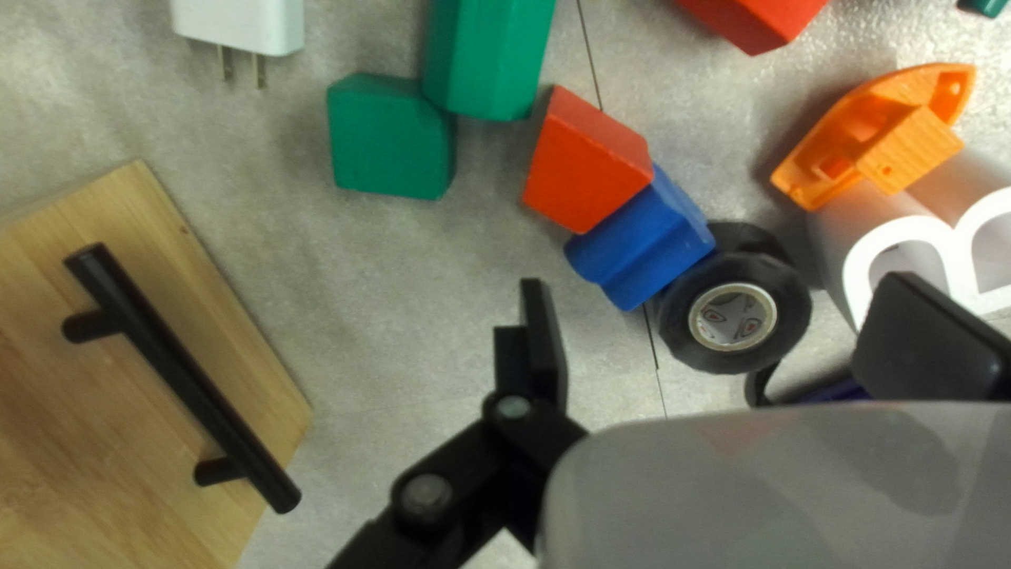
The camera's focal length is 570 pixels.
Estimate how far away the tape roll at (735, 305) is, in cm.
22.0
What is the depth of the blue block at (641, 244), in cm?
21.1
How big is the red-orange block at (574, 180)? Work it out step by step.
Physical span ≈ 4.1 cm
Opposite edges: (552, 218), (612, 118)
Span in the image = √((612 - 552)² + (218 - 118)²) = 117 px
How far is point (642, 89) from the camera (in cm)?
20.1
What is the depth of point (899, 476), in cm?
7.2
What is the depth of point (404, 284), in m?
0.263
